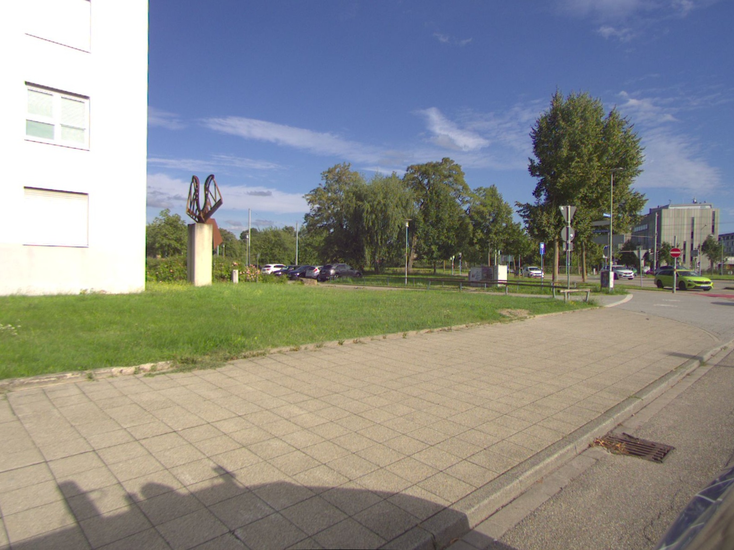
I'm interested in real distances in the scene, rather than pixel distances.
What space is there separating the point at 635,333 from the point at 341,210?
49134 millimetres

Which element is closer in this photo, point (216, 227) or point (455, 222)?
point (216, 227)

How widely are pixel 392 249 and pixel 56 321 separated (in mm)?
41282

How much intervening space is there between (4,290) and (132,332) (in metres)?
7.27

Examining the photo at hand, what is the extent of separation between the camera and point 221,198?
54.7 ft

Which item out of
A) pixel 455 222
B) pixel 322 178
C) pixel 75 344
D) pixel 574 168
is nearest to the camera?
pixel 75 344

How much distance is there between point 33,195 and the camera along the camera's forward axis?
468 inches

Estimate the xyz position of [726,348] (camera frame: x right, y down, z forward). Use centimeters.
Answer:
(677, 133, 897)

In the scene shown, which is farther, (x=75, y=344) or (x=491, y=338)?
(x=491, y=338)

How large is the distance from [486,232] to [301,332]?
5295 cm

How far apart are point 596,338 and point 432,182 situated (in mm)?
39778

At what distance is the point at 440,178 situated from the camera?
174 ft

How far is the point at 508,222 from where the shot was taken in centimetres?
5617

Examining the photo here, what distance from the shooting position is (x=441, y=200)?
46.2 meters

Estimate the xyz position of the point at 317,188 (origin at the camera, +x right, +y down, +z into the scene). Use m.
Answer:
(-6.17, -10.28, 55.81)

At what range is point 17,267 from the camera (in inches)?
455

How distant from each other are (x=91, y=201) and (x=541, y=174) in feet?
87.4

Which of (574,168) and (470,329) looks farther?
(574,168)

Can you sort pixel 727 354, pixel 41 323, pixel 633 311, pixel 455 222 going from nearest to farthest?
pixel 41 323 → pixel 727 354 → pixel 633 311 → pixel 455 222

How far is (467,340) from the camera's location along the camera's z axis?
8.53 metres

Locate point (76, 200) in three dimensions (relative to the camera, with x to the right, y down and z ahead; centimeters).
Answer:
(-831, -204, 1261)

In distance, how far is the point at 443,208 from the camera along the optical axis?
46195 mm

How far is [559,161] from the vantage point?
27.8m
